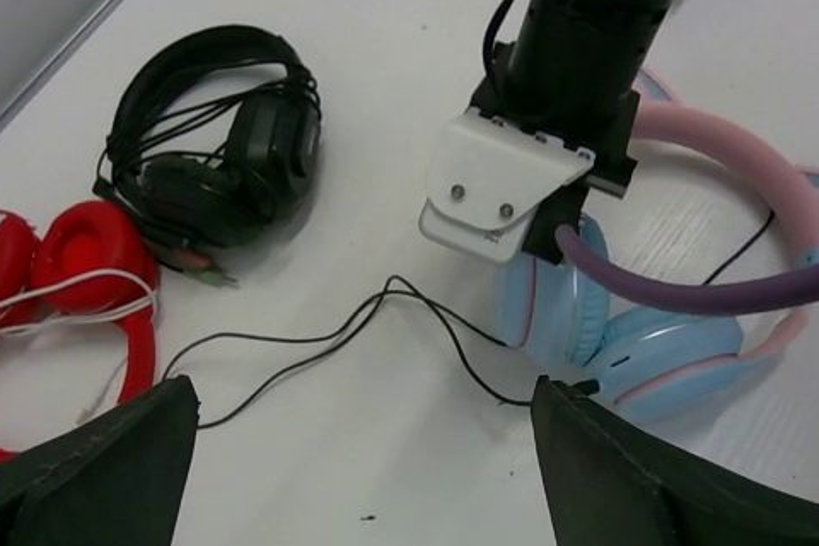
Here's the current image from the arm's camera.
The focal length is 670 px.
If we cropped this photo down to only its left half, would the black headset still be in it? Yes
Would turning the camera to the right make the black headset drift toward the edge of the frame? Yes
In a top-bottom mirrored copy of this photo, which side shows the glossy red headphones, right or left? Left
